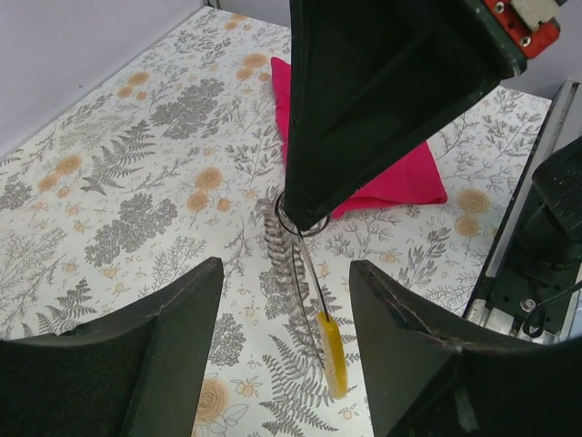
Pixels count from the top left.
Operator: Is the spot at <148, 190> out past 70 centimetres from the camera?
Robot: Nope.
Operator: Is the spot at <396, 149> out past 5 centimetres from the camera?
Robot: Yep.
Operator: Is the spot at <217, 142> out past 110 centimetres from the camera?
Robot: Nope.
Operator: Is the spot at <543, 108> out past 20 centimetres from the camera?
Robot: Yep.
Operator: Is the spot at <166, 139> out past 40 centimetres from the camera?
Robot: Yep.
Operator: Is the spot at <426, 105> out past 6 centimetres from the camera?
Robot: Yep.
